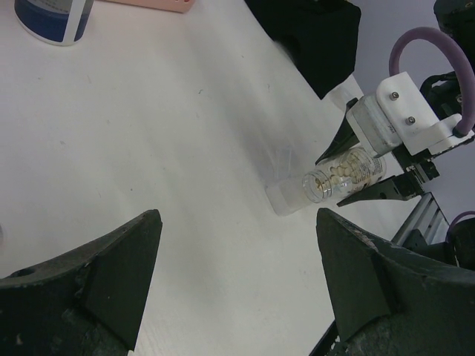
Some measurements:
Width across the bottle located at (340, 176), please. Answer in centimetres.
4.4
Which is farther away in this picture, the bottle located at (340, 176) or the container located at (55, 21)?
bottle
how long the bottle located at (340, 176) is? Answer in centimetres.
9.7
